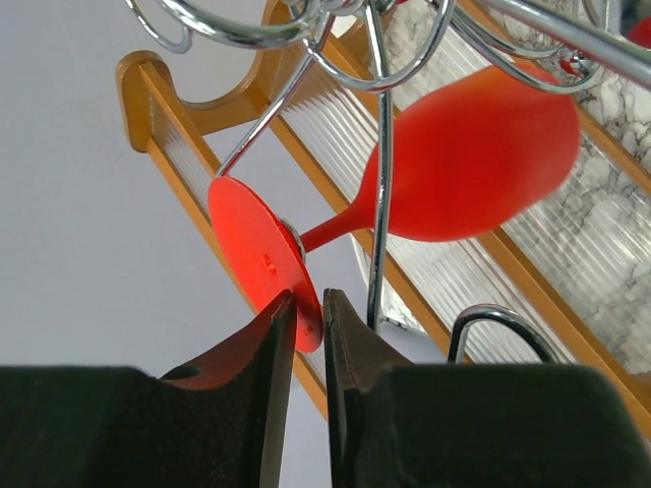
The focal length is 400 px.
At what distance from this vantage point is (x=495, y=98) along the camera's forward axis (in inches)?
7.00

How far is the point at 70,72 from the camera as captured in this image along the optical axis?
1.391ft

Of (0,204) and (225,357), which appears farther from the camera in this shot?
(0,204)

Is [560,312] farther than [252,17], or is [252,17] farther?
[252,17]

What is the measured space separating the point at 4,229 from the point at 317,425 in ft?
1.559

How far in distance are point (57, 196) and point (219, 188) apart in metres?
0.393

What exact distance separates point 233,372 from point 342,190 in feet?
1.193

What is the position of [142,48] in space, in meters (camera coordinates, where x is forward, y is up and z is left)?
(0.463, 0.236, 0.218)

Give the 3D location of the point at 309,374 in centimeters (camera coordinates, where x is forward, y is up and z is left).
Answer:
(32.2, -10.1, 1.6)

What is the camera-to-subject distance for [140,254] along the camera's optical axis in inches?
19.78

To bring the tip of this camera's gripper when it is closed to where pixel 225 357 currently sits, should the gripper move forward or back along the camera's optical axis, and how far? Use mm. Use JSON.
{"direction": "back", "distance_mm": 65}

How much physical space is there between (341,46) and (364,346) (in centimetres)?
30.8

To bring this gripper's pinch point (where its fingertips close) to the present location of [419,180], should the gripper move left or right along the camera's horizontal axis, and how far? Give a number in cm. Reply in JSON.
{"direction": "right", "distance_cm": 4.6}

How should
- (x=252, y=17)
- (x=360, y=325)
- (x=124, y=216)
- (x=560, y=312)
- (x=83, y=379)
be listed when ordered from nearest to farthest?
(x=83, y=379) < (x=360, y=325) < (x=560, y=312) < (x=124, y=216) < (x=252, y=17)

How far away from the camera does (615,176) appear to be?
35.1 centimetres

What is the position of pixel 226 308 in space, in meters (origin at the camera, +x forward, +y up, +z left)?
(0.590, -0.088, 0.152)

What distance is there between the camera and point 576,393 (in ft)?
0.108

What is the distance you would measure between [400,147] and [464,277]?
0.404 m

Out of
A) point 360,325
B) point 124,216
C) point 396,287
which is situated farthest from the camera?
point 124,216

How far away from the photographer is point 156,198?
19.78 inches

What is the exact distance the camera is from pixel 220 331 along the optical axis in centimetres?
59.1

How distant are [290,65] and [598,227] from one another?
0.348m

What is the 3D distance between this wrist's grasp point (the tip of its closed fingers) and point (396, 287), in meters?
0.259

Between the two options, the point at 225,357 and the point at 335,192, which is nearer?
the point at 225,357

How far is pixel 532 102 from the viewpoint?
179 millimetres

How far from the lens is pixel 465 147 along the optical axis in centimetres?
17.1

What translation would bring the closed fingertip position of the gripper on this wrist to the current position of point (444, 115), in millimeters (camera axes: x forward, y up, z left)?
(26, 77, -58)
